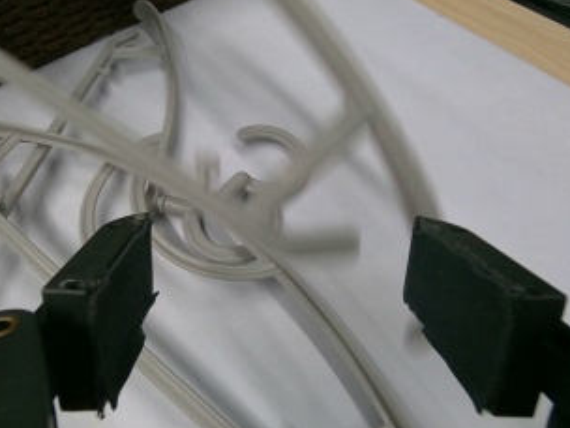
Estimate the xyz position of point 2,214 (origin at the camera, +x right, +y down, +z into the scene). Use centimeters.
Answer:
(-18.9, 0.1, 25.3)

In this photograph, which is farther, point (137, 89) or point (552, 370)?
point (137, 89)

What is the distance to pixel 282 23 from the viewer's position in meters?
0.397

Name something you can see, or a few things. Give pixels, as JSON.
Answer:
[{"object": "lifted hanger", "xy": [124, 149]}]

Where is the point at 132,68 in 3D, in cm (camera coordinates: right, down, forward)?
(-14.2, -13.5, 36.2)

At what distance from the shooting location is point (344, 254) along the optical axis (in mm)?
267

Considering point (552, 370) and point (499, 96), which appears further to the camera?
point (499, 96)

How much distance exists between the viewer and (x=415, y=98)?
0.340 m

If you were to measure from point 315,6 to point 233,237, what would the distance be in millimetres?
259

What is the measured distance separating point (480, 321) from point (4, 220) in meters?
0.260

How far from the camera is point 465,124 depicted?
32.4cm

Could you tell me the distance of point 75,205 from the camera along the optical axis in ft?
0.933

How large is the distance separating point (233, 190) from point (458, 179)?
0.515 ft

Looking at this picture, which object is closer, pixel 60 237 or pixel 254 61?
pixel 60 237

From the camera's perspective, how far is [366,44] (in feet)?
1.236

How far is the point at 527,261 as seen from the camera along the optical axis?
0.874 ft

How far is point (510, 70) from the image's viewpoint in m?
0.356

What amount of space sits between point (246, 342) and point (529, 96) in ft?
0.949
